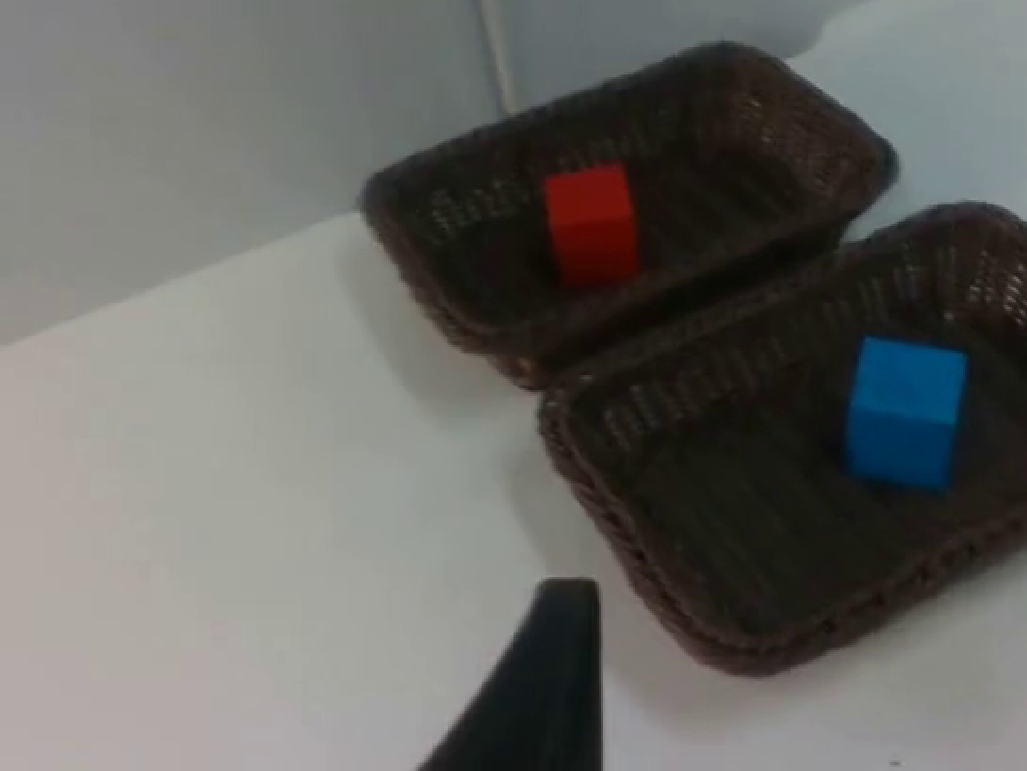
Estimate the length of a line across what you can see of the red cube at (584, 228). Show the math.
Real size: about 4.9 cm
Edge pixels: (550, 234), (634, 220)
Size in pixels = sqrt((634 - 550)^2 + (234 - 220)^2) = 85 px
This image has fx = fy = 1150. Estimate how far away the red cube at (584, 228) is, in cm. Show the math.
Depth = focal length * real size / size in pixels = 1150 * 4.9 / 85 = 66.3 cm
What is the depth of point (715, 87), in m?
0.782
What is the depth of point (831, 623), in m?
0.474
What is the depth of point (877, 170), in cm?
67.3
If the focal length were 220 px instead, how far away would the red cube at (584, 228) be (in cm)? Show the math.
Depth = focal length * real size / size in pixels = 220 * 4.9 / 85 = 12.7 cm
